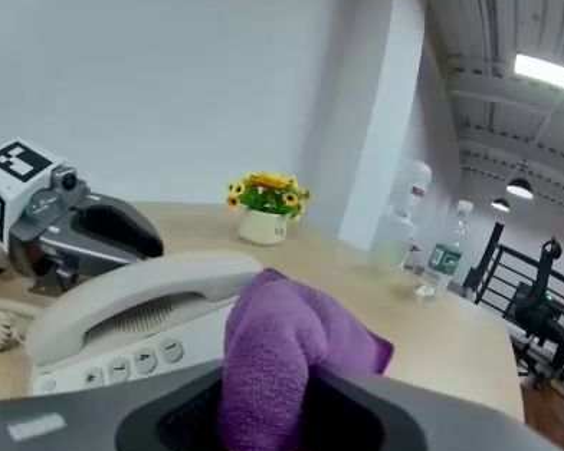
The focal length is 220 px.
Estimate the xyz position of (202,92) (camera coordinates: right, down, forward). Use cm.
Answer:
(-29.3, -50.8, 74.2)

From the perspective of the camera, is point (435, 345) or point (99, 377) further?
point (435, 345)

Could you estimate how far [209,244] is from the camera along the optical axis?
44.4 cm

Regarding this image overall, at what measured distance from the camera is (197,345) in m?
0.124

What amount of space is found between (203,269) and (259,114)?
36.63 inches

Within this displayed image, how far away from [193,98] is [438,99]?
3189 mm

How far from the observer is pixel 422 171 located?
152.1 cm

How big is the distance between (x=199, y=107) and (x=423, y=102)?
8.593 ft

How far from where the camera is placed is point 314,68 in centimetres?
101.5

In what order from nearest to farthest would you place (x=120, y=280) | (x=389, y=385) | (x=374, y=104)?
(x=389, y=385), (x=120, y=280), (x=374, y=104)

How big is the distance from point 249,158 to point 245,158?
0.022m

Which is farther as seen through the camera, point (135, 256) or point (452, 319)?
point (452, 319)

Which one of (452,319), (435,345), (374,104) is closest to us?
(435,345)

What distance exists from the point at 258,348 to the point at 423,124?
3.120m

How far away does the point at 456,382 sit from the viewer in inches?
7.25

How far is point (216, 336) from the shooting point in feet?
0.435

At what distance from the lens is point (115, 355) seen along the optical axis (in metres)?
0.105

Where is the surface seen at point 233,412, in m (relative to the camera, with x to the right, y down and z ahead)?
(-0.017, 0.067, 0.059)

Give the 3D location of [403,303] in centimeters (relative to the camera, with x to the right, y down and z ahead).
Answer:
(24.2, 14.9, 37.7)

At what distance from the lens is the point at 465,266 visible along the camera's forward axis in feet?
12.811

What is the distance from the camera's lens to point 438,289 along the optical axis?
1.390 feet

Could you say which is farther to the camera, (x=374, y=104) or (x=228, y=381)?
(x=374, y=104)

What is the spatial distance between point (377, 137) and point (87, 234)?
1.276 meters
